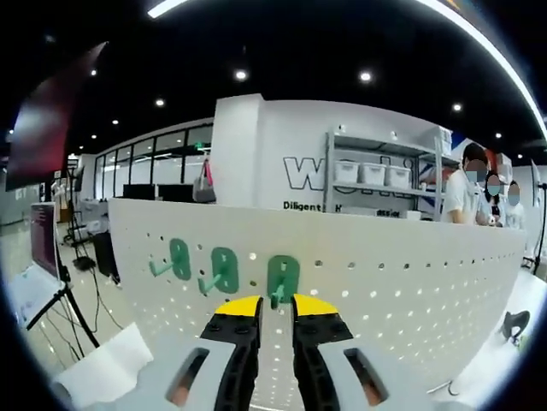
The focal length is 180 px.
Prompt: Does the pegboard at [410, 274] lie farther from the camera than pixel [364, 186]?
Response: no

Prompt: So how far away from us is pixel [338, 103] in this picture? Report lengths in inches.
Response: I'd say 91.6in.

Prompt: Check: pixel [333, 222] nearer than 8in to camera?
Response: yes

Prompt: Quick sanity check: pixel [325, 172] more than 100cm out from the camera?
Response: yes

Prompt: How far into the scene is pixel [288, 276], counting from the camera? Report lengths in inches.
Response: Approximately 5.4in.

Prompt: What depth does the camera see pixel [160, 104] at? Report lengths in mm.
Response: Estimated at 2645mm.

